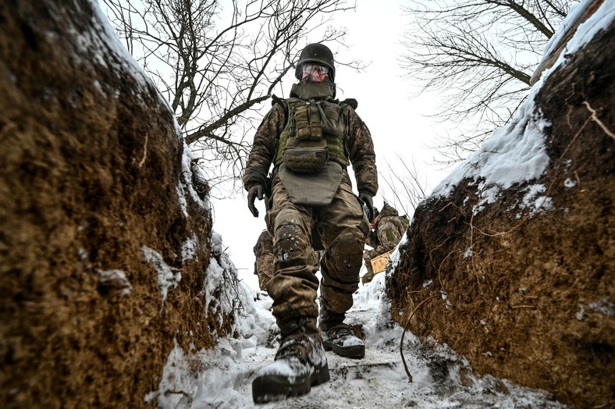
> Ranking the combat boot seen at x=293, y=364 and the military helmet seen at x=316, y=58 by distance from the camera, which comes out farther? Return JSON.
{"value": "military helmet"}
> For pixel x=608, y=234 and the camouflage sleeve seen at x=361, y=154, which is farther from the camera? Return JSON.
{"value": "camouflage sleeve seen at x=361, y=154"}
> Can you tell how far pixel x=609, y=225 is from the camera? Measure in cm. Return JSON.
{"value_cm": 93.8}
> What's the distance to pixel x=603, y=65 from the camera position? Measure in cm. Return JSON.
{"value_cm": 102.0}
> What's the distance between the combat boot seen at x=293, y=364 and the camouflage sleeve seen at x=361, y=154? Measure in cm. Return JSON.
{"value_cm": 129.9}
